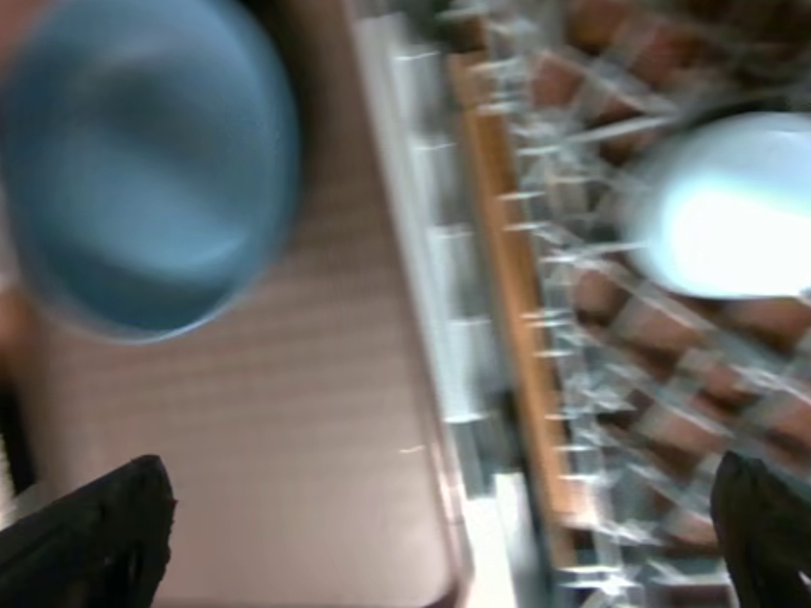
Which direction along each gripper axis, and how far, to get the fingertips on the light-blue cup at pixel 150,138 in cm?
18.1 cm left, 1.6 cm up, 29.1 cm forward
